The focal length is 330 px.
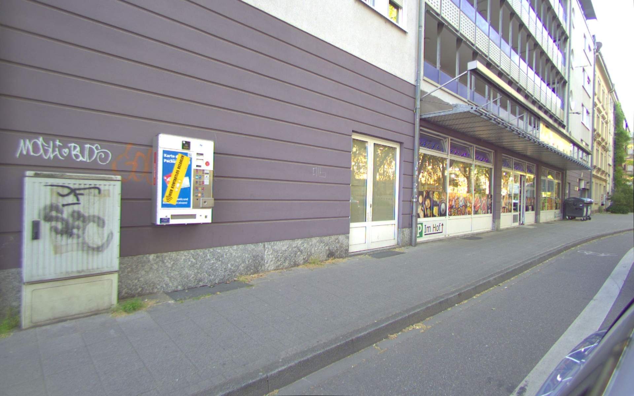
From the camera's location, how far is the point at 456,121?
8841mm

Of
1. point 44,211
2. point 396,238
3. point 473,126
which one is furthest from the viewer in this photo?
point 473,126

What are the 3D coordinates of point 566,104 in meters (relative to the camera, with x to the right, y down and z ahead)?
(16.26, -5.54, 21.05)

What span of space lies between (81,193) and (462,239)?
30.2 ft

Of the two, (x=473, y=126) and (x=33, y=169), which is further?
(x=473, y=126)

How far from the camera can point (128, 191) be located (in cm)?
381

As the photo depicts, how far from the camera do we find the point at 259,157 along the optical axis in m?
5.06

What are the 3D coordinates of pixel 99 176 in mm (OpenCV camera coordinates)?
(-2166, -174, 3335)

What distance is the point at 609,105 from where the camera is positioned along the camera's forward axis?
37067 mm

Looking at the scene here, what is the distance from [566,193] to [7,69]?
26645 mm

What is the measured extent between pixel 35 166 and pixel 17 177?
0.58 ft

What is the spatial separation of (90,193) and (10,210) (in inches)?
26.8

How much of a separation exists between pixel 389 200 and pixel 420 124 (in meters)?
2.07

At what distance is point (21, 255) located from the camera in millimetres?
3060

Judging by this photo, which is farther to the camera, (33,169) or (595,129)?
(595,129)

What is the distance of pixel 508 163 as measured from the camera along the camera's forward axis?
15.7m

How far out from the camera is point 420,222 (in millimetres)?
8732

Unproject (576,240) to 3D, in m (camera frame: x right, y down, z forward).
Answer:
(8.65, 1.45, 10.76)

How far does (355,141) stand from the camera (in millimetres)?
6878

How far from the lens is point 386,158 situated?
7.65 metres

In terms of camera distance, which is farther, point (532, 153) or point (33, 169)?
point (532, 153)

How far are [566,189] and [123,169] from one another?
25.7m

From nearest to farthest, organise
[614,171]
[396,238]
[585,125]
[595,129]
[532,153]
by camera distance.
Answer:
[396,238] < [532,153] < [585,125] < [595,129] < [614,171]
